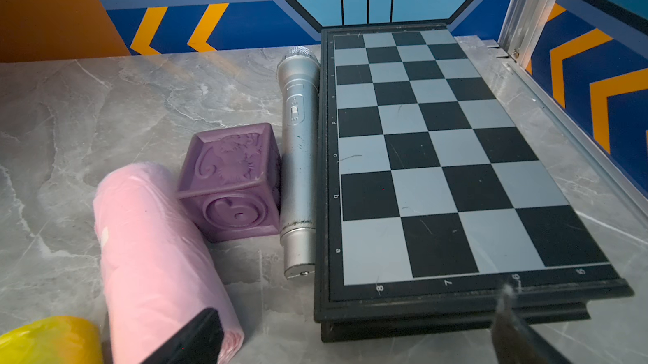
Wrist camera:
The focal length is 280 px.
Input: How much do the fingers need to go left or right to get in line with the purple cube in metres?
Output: Roughly 0.079 metres to the left.
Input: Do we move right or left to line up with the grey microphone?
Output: Looks like left.
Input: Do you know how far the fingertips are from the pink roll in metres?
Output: The gap is 0.107 metres.
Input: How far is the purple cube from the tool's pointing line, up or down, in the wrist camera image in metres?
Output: You need 0.004 metres up.
